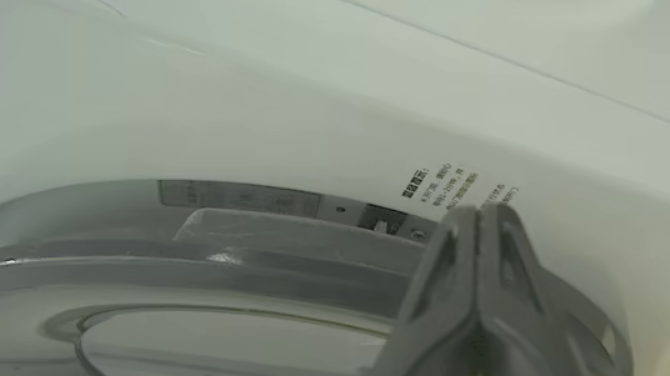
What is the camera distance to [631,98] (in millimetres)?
267

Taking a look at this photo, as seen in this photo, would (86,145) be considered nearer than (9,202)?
Yes

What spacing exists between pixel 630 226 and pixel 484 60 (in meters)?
0.104

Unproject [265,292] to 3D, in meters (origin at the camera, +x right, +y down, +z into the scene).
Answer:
(-0.027, 0.044, 0.278)

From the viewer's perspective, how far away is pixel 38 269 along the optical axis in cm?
30.7

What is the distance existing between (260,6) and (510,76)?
0.103 m

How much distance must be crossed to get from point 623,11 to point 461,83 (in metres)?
0.125

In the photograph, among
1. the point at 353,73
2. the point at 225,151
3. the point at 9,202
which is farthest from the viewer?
the point at 9,202

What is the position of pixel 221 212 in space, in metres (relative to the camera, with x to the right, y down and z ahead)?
(-0.046, 0.010, 0.284)

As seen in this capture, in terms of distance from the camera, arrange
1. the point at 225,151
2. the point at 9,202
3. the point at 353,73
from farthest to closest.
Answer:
1. the point at 9,202
2. the point at 225,151
3. the point at 353,73

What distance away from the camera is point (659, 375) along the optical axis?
0.399 m

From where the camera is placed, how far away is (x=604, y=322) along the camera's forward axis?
310mm

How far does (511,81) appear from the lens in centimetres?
25.0

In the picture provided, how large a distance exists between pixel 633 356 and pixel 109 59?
1.033 feet

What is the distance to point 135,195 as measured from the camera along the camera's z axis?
30.0 centimetres

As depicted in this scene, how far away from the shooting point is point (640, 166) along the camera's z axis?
24.7 centimetres

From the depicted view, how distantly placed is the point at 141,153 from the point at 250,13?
3.32 inches

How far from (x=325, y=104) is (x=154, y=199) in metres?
0.100

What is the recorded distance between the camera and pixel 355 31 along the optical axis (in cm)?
23.9

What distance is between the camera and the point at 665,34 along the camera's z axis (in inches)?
11.86

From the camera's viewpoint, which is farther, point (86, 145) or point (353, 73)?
point (86, 145)

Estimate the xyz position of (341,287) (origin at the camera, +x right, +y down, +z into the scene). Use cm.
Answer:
(0.4, 4.2, 27.3)
